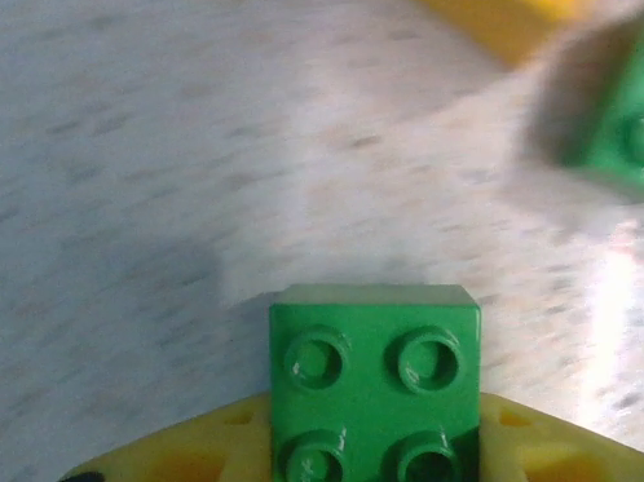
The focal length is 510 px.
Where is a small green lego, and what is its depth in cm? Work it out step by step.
Pixel: (374, 371)
Opposite edges: (272, 417), (479, 417)
Apparent size = 479 − 272 = 207 px
Real size ≈ 3.2 cm
Distance = focal length × real size ÷ apparent size = 510 × 3.2 ÷ 207 = 7.9 cm
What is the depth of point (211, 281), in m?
0.107
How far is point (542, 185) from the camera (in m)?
0.100
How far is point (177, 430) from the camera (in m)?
0.075
